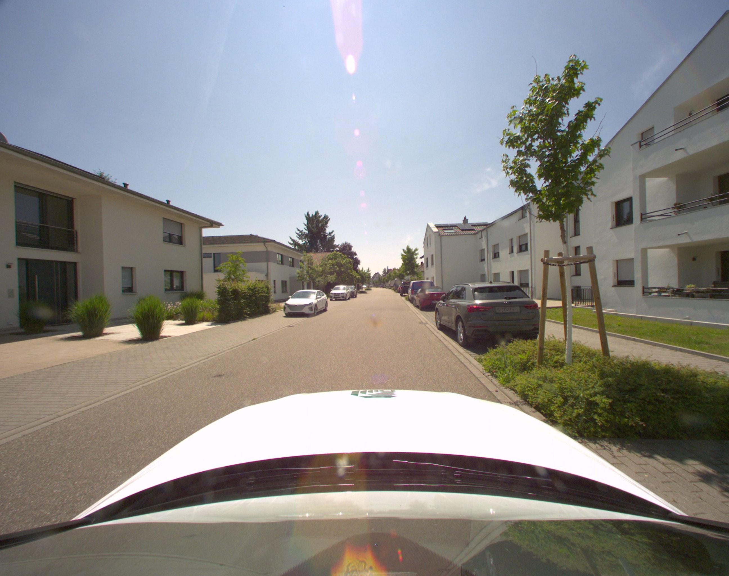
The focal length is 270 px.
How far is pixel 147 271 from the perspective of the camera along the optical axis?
1391 cm

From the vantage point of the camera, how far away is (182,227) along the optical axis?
651 inches

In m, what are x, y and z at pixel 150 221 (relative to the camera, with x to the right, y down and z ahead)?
(-11.40, -3.32, 14.21)

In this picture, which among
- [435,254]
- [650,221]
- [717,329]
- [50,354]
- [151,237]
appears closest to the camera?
[50,354]

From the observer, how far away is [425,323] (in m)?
11.7

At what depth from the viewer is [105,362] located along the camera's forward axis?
6.19 meters

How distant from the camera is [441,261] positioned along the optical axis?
3298cm

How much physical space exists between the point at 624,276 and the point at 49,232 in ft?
83.1

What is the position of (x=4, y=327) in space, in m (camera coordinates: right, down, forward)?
(-12.52, 1.40, 9.35)

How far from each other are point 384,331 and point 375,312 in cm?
659

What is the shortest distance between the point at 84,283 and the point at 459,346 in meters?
15.5

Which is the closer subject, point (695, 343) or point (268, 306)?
point (695, 343)

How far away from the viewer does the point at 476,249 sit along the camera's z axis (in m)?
32.5

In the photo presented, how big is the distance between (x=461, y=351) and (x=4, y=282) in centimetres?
1512

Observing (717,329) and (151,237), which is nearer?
(717,329)

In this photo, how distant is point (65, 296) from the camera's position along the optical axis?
11.3 meters

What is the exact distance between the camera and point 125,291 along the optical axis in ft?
42.5

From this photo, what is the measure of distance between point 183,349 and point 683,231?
16435 millimetres

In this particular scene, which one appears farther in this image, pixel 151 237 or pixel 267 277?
pixel 267 277

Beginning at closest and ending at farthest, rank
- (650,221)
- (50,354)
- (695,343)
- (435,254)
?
(695,343) → (50,354) → (650,221) → (435,254)

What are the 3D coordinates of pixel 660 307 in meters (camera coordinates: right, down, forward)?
(10.83, 0.77, 10.14)

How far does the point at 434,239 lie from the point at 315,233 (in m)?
42.1

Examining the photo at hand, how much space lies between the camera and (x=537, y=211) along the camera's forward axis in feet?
13.5
